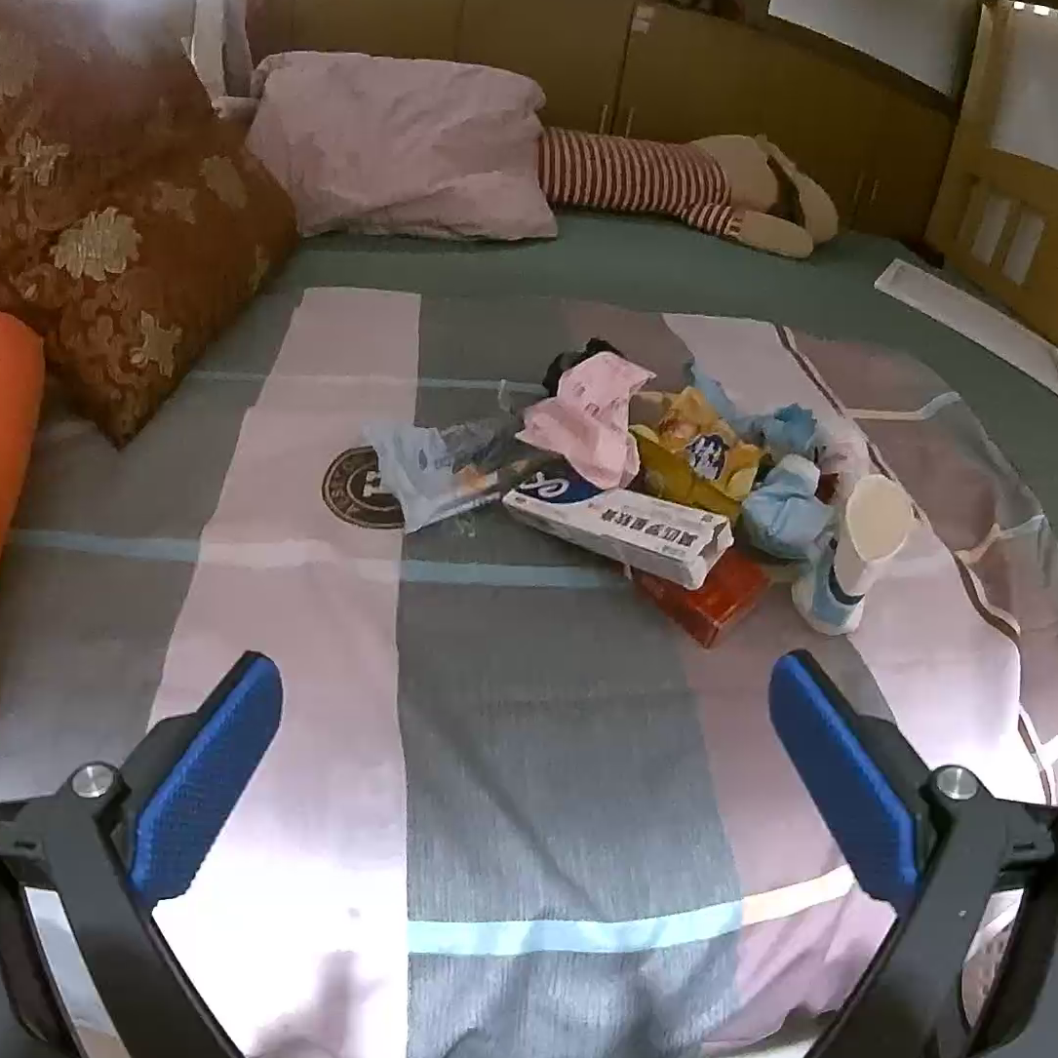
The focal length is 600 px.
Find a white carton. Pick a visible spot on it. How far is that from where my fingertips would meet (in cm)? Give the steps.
Where the fingertips would meet: pixel (522, 648), depth ~ 13.1 cm
White carton: pixel (618, 532), depth ~ 31.6 cm
Forward = object depth - fingertip depth = 31.6 - 13.1 = 18.5 cm
Right of the fingertips ~ 5.1 cm
Down from the fingertips ~ -1.3 cm
Straight-line distance = sqrt(forward**2 + right**2 + down**2) = sqrt(18.5**2 + 5.1**2 + (-1.3)**2) = 19.2 cm
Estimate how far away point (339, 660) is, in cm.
28.5
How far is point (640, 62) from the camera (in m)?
1.104
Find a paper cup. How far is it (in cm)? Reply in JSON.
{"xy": [857, 550], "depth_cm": 28.5}
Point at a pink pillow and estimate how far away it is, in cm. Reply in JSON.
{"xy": [402, 145], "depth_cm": 75.7}
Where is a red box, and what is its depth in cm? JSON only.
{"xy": [706, 601], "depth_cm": 32.0}
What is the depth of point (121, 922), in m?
0.041
